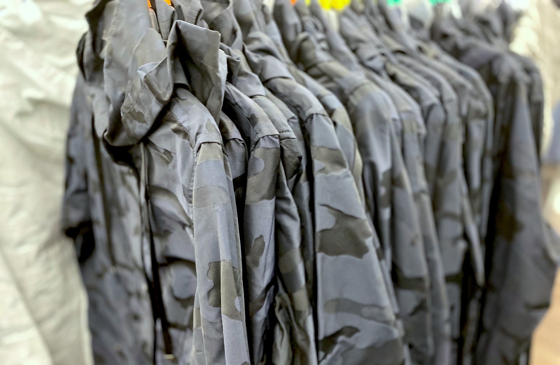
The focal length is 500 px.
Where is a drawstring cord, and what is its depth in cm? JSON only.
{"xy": [155, 268], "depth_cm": 65.3}
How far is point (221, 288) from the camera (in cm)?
47.8
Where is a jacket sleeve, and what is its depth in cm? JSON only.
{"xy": [77, 177], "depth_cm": 75.2}
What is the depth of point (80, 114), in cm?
71.5
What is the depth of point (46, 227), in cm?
76.0
